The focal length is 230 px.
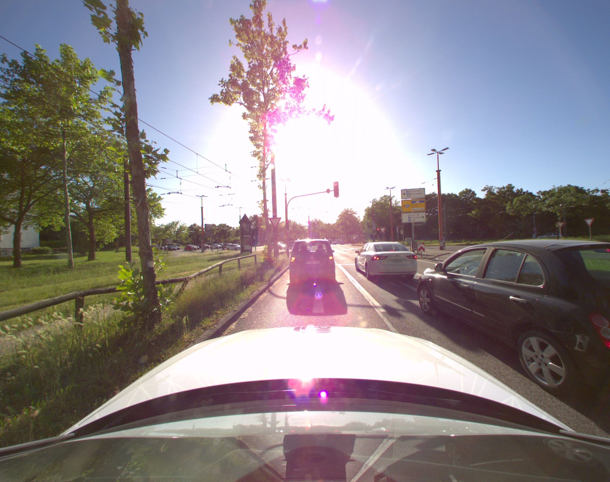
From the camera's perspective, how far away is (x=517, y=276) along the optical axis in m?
3.17

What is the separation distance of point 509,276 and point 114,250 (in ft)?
215

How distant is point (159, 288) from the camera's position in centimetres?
381

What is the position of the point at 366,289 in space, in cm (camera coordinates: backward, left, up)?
(-709, -179, -152)

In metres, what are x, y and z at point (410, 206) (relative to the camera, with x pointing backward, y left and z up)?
(-22.15, -9.85, 3.18)

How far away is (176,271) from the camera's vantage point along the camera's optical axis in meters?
12.4

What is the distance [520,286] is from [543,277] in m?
0.21

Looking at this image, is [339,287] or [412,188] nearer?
[339,287]

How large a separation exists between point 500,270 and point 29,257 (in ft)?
159

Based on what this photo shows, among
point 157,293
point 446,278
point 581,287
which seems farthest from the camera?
point 446,278

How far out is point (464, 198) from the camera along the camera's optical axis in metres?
64.5

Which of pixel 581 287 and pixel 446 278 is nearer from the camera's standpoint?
pixel 581 287

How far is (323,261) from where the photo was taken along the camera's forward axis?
8174 mm

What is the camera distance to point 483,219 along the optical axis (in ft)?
204

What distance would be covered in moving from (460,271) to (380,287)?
356 cm

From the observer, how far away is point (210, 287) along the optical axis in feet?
16.3

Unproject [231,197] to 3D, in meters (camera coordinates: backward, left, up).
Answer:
(-22.18, 7.51, 4.06)

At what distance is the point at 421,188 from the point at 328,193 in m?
10.5

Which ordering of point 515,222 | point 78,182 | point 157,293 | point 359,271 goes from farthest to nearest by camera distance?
1. point 515,222
2. point 78,182
3. point 359,271
4. point 157,293

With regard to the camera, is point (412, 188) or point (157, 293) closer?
point (157, 293)

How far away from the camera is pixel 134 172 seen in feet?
11.9

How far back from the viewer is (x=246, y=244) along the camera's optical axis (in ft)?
99.2

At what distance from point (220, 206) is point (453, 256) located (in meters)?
22.1
